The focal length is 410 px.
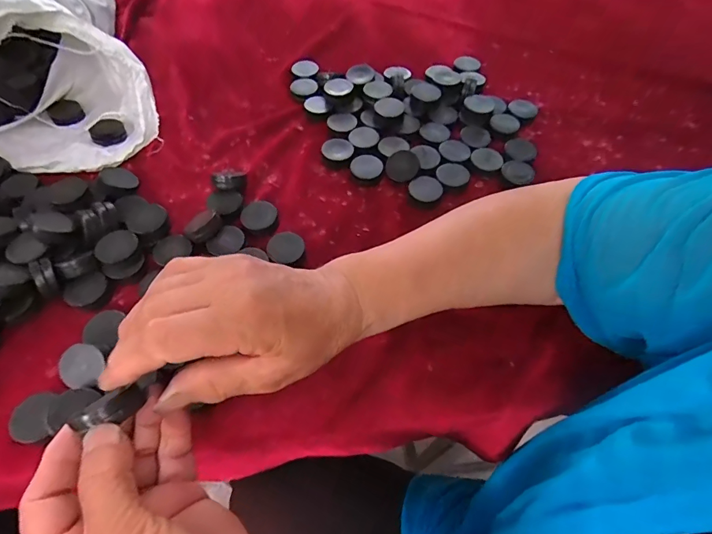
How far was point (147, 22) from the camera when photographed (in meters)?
0.546

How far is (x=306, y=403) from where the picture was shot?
29.7 centimetres

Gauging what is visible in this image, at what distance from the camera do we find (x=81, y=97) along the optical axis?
462 millimetres

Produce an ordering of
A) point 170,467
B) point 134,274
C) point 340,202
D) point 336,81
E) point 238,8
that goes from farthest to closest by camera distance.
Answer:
1. point 238,8
2. point 336,81
3. point 340,202
4. point 134,274
5. point 170,467

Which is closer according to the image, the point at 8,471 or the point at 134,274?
the point at 8,471

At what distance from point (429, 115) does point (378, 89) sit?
0.208 ft

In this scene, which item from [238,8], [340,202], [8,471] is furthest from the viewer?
[238,8]

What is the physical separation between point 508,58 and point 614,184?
367 mm

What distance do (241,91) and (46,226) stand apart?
0.255 m

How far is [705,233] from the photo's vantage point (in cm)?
22.1

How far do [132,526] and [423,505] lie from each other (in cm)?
25.3

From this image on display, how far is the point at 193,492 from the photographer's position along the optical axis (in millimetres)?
227

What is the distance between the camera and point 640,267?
0.251 meters

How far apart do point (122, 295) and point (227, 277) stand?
0.593 feet

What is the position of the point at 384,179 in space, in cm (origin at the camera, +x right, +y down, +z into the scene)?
(2.9, -8.8, 41.6)

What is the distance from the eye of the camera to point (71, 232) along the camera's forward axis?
0.345 metres

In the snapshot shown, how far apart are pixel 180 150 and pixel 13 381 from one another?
252mm

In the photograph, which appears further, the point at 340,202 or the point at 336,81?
the point at 336,81

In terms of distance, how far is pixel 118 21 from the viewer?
54.7cm

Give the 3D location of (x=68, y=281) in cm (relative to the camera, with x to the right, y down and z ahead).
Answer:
(-22.9, 1.1, 32.9)

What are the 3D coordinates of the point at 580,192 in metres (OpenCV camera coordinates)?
(0.160, -0.053, 0.295)

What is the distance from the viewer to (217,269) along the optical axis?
227mm

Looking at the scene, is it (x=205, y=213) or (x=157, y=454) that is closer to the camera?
(x=157, y=454)
